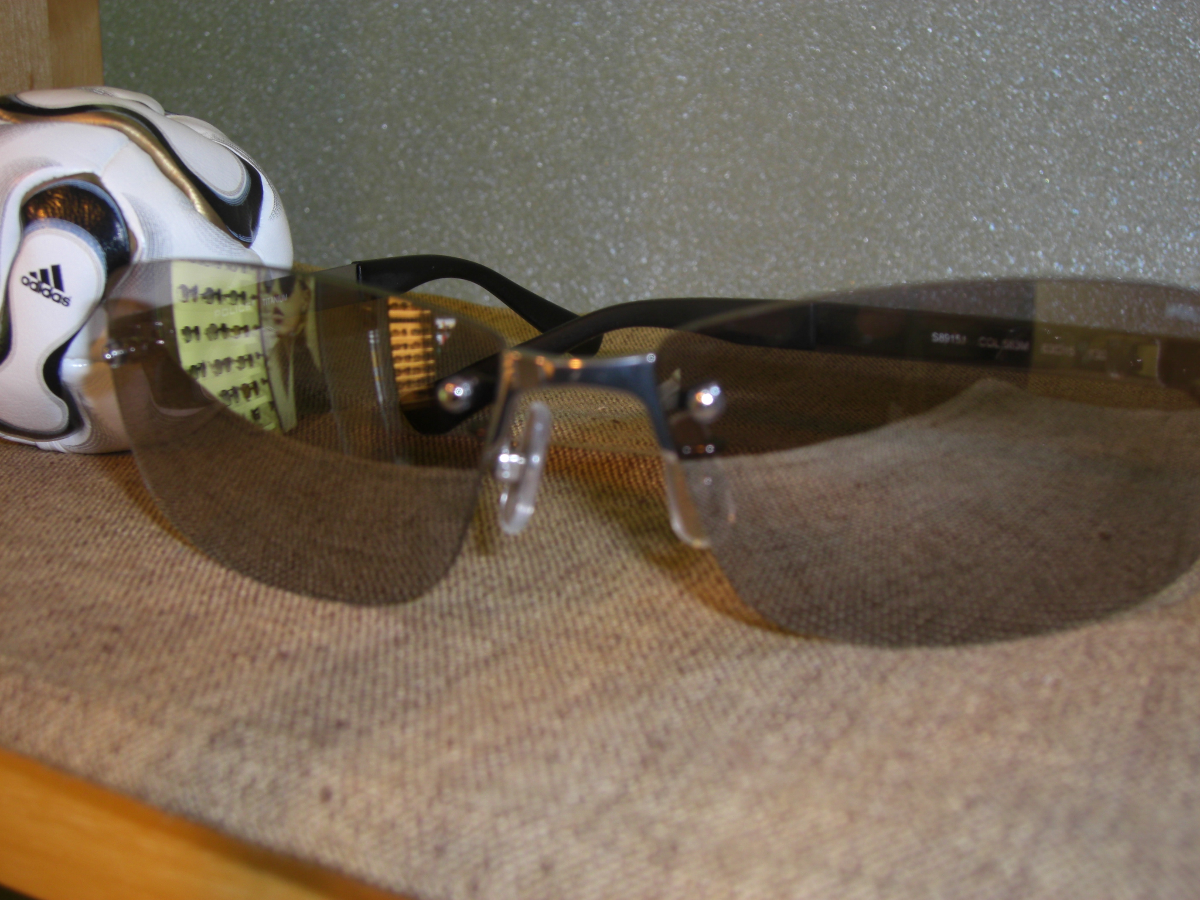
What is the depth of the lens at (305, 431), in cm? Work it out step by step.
Endpoints: (106, 346), (505, 346)
Physical size: about 4.7 cm
Size in pixels = 505 - 106 = 399 px
Focal length: about 1320 px
Depth = focal length * physical size / size in pixels = 1320 * 4.7 / 399 = 15.5 cm
